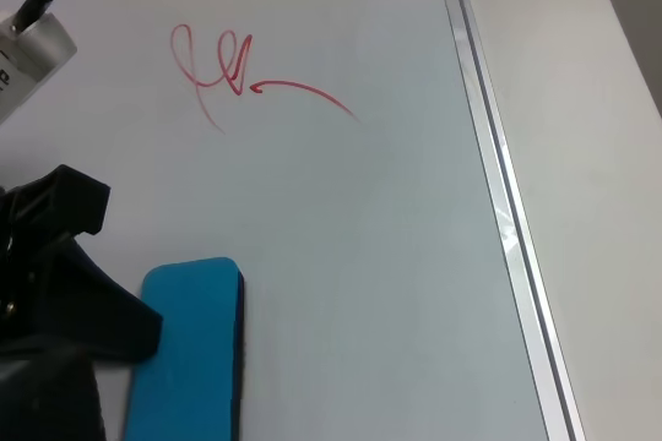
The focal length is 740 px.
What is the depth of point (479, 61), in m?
0.540
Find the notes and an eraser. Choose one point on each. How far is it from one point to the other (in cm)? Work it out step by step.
Notes: pixel (247, 75), depth: about 53.0 cm
Eraser: pixel (184, 373), depth: about 38.7 cm
Difference across the image: about 18.5 cm
Depth difference = 53.0 - 38.7 = 14.3 cm
Distance = sqrt(difference across the image^2 + depth difference^2) = sqrt(18.5^2 + 14.3^2) = 23.4 cm
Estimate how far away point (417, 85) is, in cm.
52.6
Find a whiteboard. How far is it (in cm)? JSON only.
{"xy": [392, 235], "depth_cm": 45.2}
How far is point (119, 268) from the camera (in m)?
0.439
